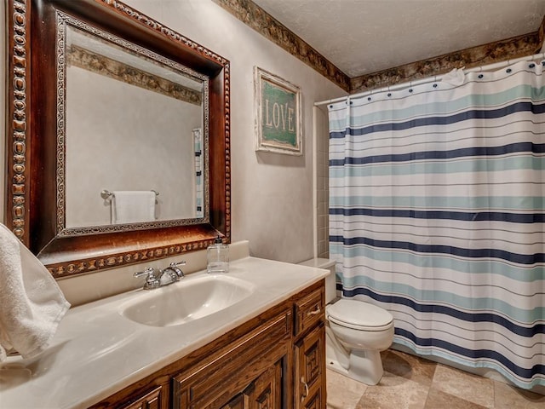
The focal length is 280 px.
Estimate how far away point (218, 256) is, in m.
1.395
